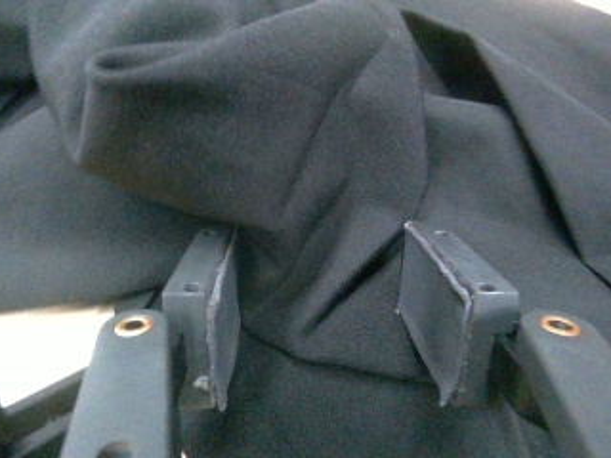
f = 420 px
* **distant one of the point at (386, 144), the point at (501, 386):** The point at (386, 144).
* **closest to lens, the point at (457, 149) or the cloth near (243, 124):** The cloth near (243, 124).
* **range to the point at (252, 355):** 0.101 metres.
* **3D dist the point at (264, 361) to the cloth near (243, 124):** 0.056 metres.
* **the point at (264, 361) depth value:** 0.100 metres.
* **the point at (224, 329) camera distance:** 0.079 metres.
